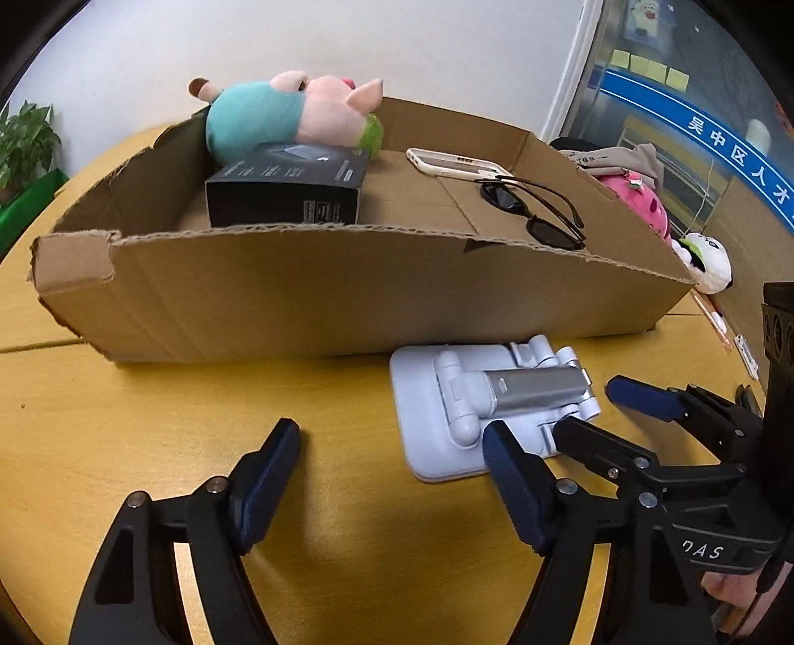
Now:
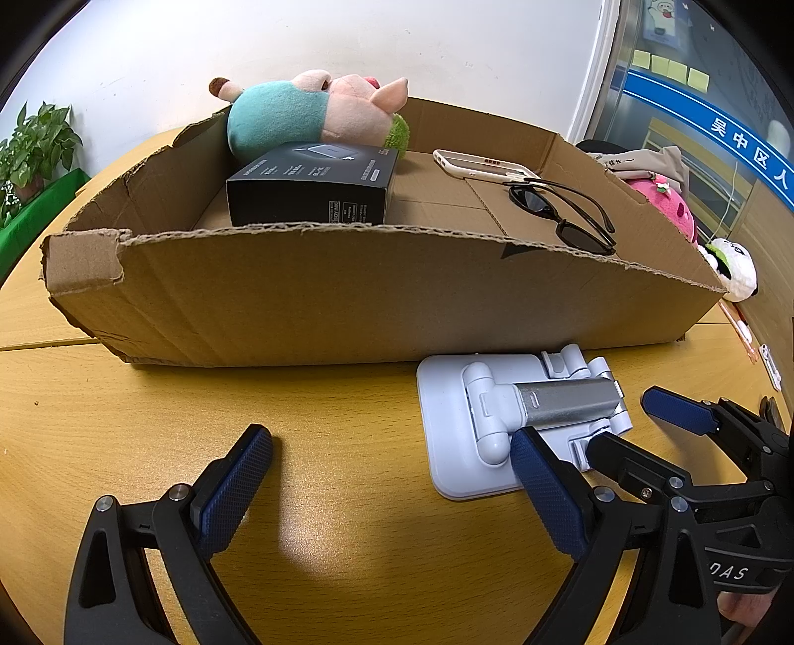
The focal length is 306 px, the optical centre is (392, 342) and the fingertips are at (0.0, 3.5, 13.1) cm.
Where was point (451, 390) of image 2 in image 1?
[423, 378]
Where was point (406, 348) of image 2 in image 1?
[378, 339]
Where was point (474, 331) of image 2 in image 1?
[444, 322]
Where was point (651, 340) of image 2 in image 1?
[620, 330]
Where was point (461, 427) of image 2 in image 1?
[433, 413]
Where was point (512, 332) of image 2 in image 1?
[481, 323]
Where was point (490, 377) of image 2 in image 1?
[459, 365]
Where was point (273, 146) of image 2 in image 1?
[250, 147]
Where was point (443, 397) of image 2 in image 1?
[415, 384]
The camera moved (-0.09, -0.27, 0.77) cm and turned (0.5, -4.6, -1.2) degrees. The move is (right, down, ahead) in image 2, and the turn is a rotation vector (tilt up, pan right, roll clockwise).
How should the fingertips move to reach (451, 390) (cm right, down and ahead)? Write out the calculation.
Match in image 1: (423, 378)
Lens distortion: small
With the camera's turn undone = (423, 378) rotated by (-0.5, 4.6, 1.2) degrees = (447, 382)
Shift in y = 382 − 390 = -8 px, too small to triangulate
Estimated depth ≈ 12.2 cm
Right of the camera = (x − centre x) × depth / focal length = (451 − 392) × 12.2 / 306 = 2.4 cm
Down from the camera = (y − centre y) × depth / focal length = (390 − 342) × 12.2 / 306 = 1.9 cm
From the fingertips = (right, down, depth) − fingertips = (2.4, 1.9, 12.2) − (0.0, 3.5, 13.1) = (2.4, -1.6, -0.9) cm
Would the fingertips close on that exact spot? maybe
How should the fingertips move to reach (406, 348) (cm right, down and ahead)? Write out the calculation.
Match in image 1: (378, 339)
Lens distortion: small
With the camera's turn undone = (378, 339) rotated by (-0.5, 4.6, 1.2) degrees = (403, 342)
Shift in y = 342 − 348 = -6 px, too small to triangulate
Estimated depth ≈ 12.7 cm
Right of the camera = (x − centre x) × depth / focal length = (406 − 392) × 12.7 / 306 = 0.6 cm
Down from the camera = (y − centre y) × depth / focal length = (348 − 342) × 12.7 / 306 = 0.2 cm
From the fingertips = (right, down, depth) − fingertips = (0.6, 0.2, 12.7) − (0.0, 3.5, 13.1) = (0.6, -3.3, -0.4) cm
Would the fingertips close on that exact spot? no
